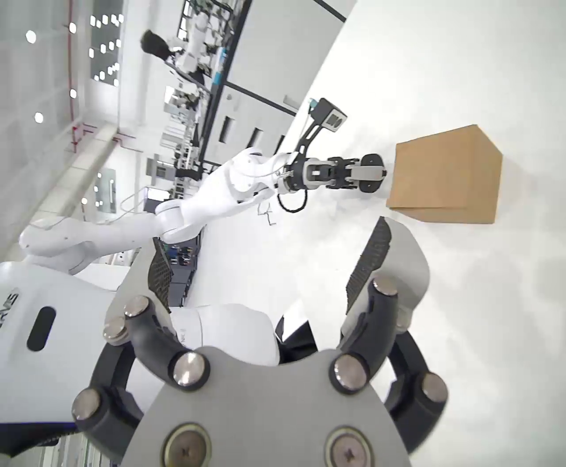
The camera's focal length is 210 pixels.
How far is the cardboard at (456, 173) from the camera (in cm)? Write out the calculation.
Physical size ≈ 11.1 cm
Edge pixels: (394, 166), (499, 178)
Size in pixels = √((499 - 394)² + (178 - 166)²) = 106 px
Distance from the camera = focal length · physical size / size in pixels = 210 · 11.1 / 106 = 22.0 cm
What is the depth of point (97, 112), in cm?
505.6
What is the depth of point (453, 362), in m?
0.23
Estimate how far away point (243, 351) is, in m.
0.45
